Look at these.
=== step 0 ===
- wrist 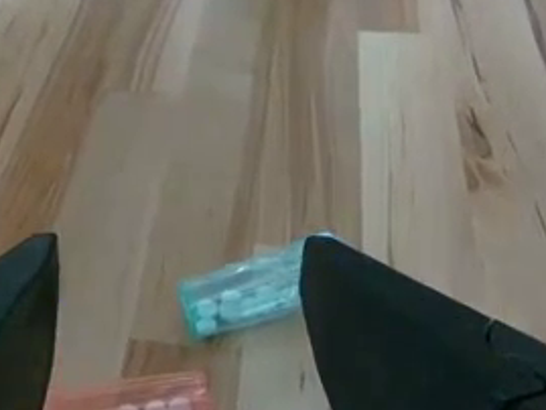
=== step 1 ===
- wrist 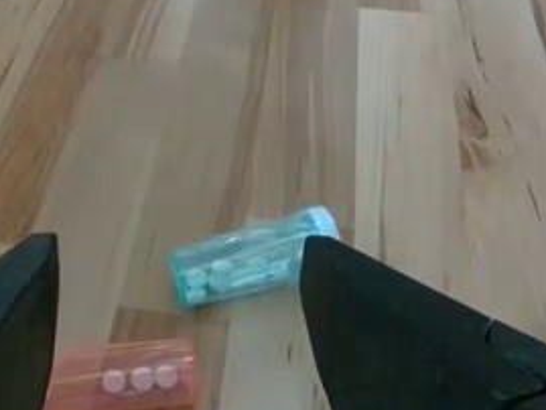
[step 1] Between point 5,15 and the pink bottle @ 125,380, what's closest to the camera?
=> The pink bottle @ 125,380, by the look of it.
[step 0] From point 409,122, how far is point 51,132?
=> Around 6.8 inches, point to point.
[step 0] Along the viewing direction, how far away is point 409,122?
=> Point 409,122 sits about 12.9 inches away.
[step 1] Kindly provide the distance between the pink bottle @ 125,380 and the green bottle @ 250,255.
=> Estimated: 2.5 inches.
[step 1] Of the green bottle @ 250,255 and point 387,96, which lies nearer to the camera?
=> Closer: the green bottle @ 250,255
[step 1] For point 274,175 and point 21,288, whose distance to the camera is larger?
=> That's point 274,175.
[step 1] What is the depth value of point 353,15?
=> Point 353,15 sits about 14.0 inches away.
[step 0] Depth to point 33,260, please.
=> It's about 3.5 inches away.
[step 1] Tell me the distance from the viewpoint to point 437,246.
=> That's 11.0 inches.
